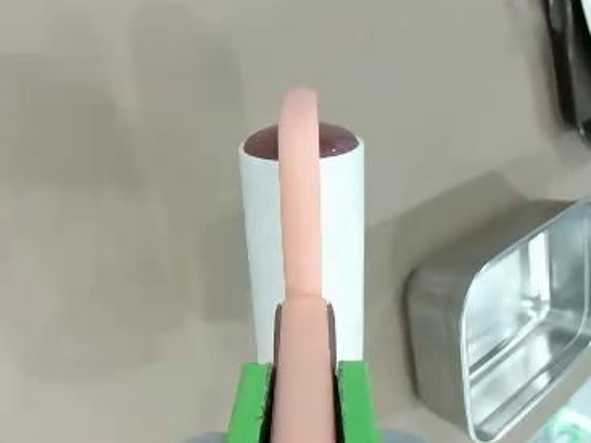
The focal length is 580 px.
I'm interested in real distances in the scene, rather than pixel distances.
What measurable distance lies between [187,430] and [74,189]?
135 millimetres

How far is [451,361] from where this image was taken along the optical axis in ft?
1.080

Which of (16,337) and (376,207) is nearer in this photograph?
(16,337)

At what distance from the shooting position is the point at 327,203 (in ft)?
0.602

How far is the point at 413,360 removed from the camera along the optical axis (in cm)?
37.8

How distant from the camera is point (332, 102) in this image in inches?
12.38

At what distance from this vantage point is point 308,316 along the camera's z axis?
16.1cm

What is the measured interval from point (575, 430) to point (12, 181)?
33.75 inches

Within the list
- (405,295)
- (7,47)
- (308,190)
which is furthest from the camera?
(405,295)

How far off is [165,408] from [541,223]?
259 mm

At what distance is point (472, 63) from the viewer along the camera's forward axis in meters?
0.380

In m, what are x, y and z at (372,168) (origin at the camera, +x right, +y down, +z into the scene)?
(0.045, -0.031, 0.336)

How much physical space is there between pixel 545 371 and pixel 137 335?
304 millimetres

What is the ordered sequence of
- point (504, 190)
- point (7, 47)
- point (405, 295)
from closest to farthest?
point (7, 47) → point (405, 295) → point (504, 190)

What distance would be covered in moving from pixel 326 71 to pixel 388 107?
0.050 m

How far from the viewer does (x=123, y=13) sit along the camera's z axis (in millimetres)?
241

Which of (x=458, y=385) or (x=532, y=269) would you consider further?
(x=532, y=269)

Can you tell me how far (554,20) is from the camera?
424 millimetres

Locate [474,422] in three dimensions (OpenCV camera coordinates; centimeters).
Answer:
(12.1, 13.5, 36.7)

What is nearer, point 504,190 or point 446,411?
point 446,411

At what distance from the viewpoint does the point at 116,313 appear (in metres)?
0.256

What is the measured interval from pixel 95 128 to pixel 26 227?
0.171 ft

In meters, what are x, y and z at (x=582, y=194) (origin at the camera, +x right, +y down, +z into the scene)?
(0.263, -0.027, 0.493)
